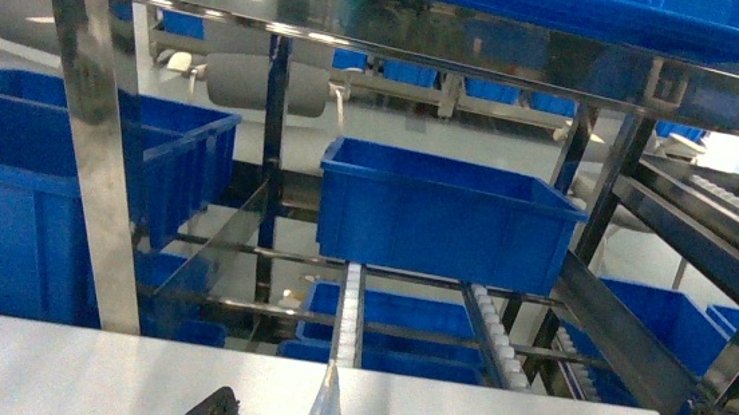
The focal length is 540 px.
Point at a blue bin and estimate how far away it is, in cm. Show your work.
Pixel: (398, 208)
Edge pixels: (323, 194), (568, 243)
Apparent size = √((568 - 323)² + (243 - 194)²) = 250 px
True size ≈ 43.8 cm
Depth = focal length · true size / apparent size = 540 · 43.8 / 250 = 94.6 cm
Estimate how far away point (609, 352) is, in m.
0.88
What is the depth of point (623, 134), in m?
1.08
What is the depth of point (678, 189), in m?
0.98
